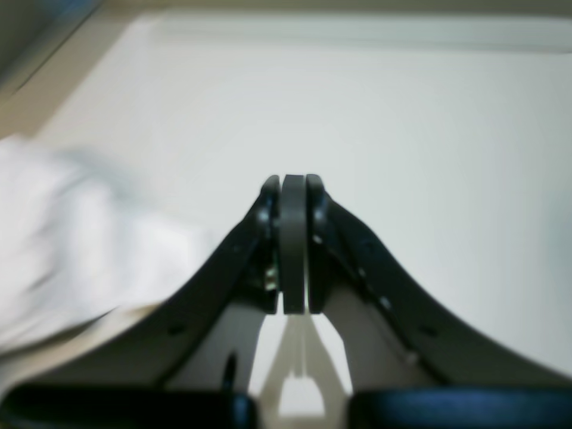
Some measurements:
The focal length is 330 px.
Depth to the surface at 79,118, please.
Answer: 39 centimeters
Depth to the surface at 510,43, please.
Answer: 33 centimeters
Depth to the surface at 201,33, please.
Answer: 43 centimeters
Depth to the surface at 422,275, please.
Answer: 24 centimeters
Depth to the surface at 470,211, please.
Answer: 26 centimeters
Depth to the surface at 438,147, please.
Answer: 29 centimeters
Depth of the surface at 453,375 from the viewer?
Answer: 4 centimeters
